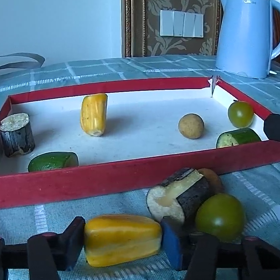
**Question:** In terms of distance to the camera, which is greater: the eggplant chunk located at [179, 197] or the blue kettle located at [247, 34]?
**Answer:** the blue kettle

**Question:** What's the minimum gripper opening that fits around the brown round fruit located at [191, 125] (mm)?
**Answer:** approximately 30 mm

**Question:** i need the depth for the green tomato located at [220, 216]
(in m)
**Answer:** approximately 0.143 m

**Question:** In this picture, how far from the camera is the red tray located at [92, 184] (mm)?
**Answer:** approximately 185 mm

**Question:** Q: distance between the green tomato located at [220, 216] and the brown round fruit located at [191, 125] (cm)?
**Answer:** approximately 13.8 cm

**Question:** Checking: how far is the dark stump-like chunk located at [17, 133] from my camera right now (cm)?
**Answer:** approximately 23.0 cm

